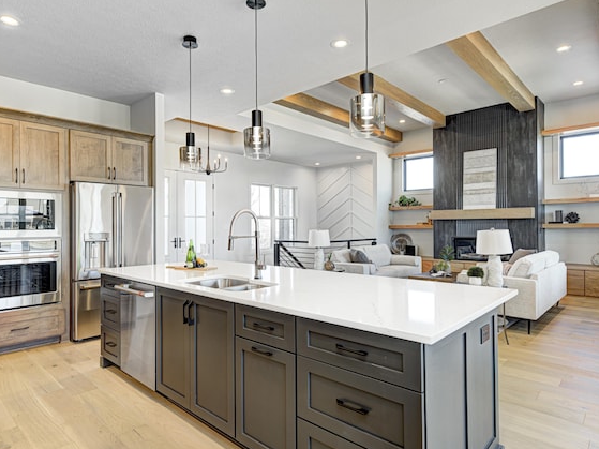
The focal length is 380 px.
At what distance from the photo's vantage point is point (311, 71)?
12.7ft

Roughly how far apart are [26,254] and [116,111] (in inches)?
82.6

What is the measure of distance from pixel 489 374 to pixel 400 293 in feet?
1.84

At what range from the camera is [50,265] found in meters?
3.77

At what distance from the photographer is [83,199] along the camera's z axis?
12.7 feet

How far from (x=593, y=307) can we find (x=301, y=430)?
5.70 meters

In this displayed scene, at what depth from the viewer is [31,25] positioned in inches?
113

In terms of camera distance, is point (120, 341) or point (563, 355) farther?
point (563, 355)

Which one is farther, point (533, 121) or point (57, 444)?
point (533, 121)

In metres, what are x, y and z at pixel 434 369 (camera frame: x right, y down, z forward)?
(0.49, 0.53, 1.41)

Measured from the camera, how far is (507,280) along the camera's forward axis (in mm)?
4384

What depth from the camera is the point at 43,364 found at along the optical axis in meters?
3.27

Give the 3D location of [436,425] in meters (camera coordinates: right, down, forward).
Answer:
(0.50, 0.73, 1.42)

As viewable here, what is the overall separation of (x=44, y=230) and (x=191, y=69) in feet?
7.13

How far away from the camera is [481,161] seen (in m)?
7.63

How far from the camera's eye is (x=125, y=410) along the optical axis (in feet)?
8.10

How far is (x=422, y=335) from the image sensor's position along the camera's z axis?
1.32m

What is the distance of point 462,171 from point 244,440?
7249mm

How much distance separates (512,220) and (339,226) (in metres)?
4.28

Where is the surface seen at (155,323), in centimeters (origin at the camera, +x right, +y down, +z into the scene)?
(-99, 68, 259)

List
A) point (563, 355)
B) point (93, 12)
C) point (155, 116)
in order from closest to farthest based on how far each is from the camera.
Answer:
point (93, 12) → point (563, 355) → point (155, 116)

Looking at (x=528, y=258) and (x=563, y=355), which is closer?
(x=563, y=355)

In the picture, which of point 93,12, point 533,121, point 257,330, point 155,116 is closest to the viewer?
point 257,330
